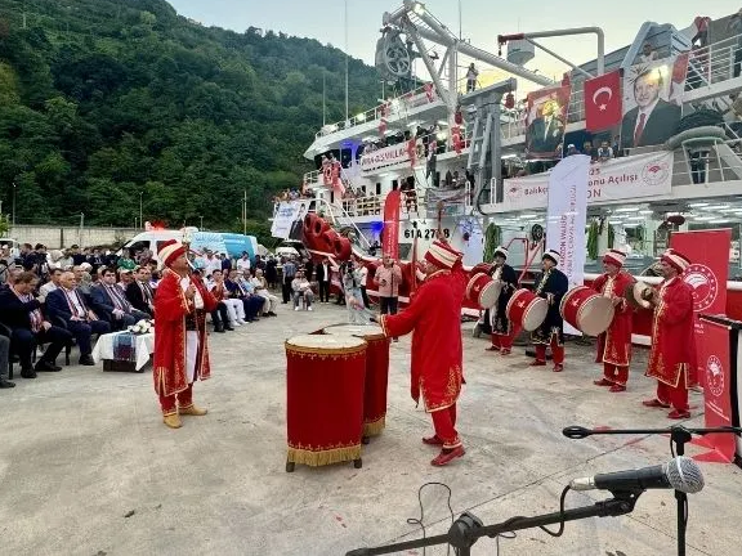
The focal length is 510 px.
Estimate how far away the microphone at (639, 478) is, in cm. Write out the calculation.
Opposite edges: (570, 483), (704, 486)
Actual size across the line of sight ≈ 33.5 cm
Apparent size = √((704 − 570)² + (486 − 483)²) = 134 px
Distance from the camera = focal length × actual size ÷ apparent size = 510 × 33.5 ÷ 134 = 127.5 cm
